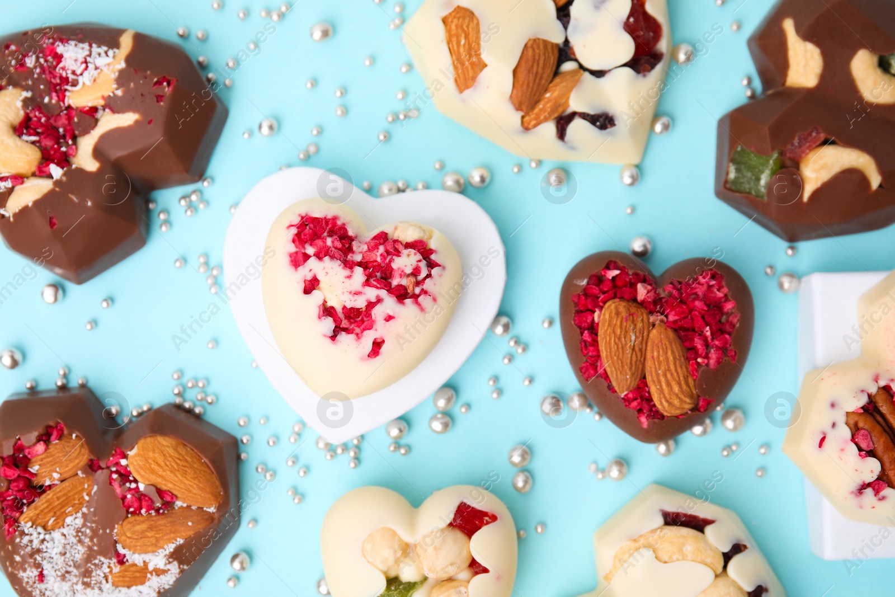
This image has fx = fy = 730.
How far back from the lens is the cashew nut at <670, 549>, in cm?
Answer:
23.5 cm
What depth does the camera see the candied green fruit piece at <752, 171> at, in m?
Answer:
0.246 m
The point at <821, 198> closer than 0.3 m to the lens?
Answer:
yes
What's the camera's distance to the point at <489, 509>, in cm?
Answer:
24.4 cm
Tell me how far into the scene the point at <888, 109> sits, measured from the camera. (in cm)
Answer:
23.4 cm
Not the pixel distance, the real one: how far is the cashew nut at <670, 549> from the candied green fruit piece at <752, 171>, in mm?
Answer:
127 mm
